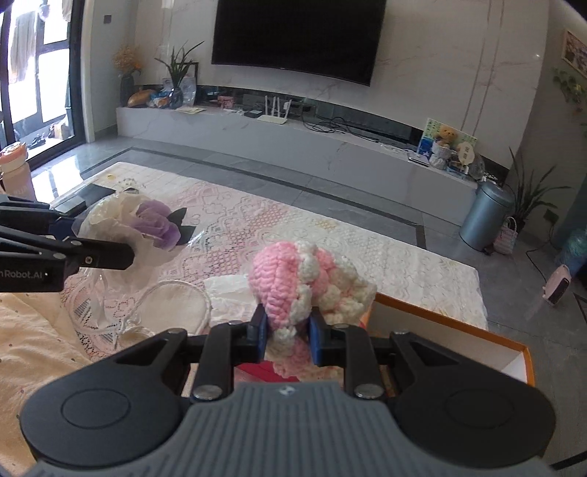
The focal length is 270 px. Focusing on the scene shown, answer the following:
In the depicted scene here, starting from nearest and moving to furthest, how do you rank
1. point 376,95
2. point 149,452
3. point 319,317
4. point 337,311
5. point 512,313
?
point 149,452 < point 319,317 < point 337,311 < point 512,313 < point 376,95

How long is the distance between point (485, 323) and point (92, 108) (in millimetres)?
3067

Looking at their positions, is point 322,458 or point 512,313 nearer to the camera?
point 322,458

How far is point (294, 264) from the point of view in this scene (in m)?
0.14

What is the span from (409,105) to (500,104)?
686mm

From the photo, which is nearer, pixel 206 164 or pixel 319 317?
pixel 319 317

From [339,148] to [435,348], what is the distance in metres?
1.76

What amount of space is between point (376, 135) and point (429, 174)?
48.1cm

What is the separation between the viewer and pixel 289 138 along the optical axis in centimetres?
174.4

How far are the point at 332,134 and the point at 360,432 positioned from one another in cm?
185.6

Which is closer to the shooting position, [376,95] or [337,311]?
[337,311]

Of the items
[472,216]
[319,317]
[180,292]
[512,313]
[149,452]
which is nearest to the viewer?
[149,452]

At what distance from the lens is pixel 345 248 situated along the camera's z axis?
610mm

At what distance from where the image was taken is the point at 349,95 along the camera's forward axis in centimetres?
165.4

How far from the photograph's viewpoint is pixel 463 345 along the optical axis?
34.0cm

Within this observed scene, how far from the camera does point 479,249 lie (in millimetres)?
1460

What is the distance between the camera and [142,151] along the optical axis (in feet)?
6.25

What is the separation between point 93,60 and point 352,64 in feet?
7.28

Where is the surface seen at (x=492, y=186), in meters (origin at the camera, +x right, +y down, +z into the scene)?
(1.232, -0.376, 1.315)

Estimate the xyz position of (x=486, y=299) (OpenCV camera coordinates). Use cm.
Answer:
(99.9, 26.0, 113.1)

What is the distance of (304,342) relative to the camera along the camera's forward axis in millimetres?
123

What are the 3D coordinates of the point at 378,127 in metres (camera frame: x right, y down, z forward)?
(0.617, -0.852, 1.738)

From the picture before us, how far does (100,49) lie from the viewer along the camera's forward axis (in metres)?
1.51
